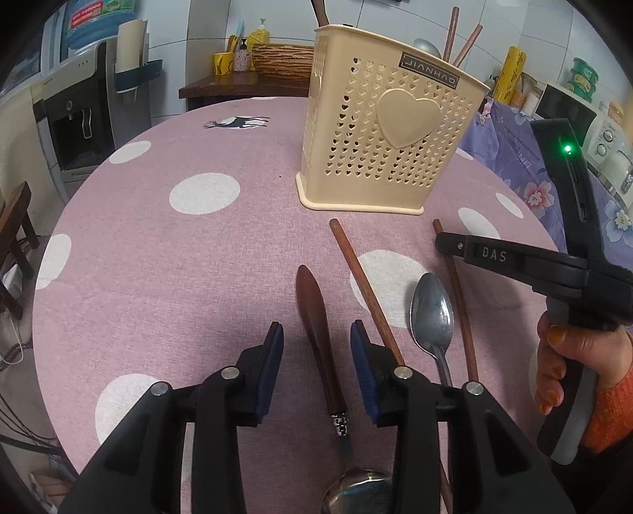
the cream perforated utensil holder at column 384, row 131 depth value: 15.6 cm
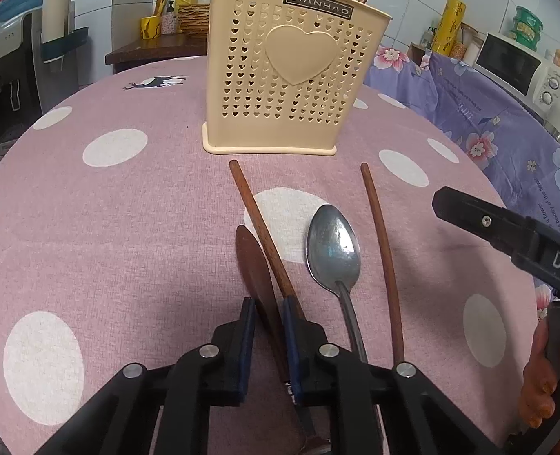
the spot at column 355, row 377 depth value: 6.1 cm
